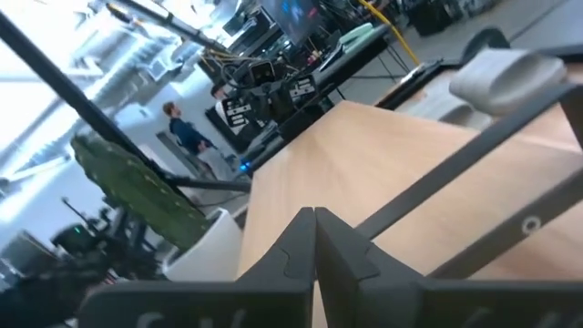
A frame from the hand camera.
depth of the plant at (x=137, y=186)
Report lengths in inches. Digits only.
17.4
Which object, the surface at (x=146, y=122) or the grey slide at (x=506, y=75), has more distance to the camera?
surface at (x=146, y=122)
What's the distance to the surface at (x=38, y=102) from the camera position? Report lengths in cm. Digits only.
331.9
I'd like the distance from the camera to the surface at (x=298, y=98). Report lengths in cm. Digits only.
57.9
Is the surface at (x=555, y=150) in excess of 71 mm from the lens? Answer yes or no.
yes
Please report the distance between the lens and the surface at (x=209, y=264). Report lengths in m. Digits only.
0.434
